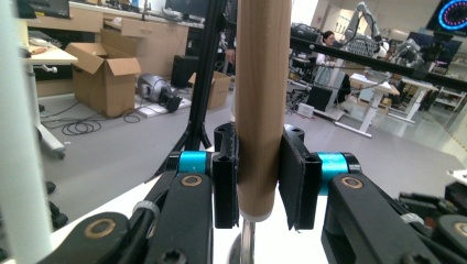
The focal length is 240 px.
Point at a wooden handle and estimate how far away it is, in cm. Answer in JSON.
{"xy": [263, 21], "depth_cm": 7.9}
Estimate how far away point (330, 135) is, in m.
2.852
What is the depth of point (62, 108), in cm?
206.8
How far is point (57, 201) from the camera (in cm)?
119.3
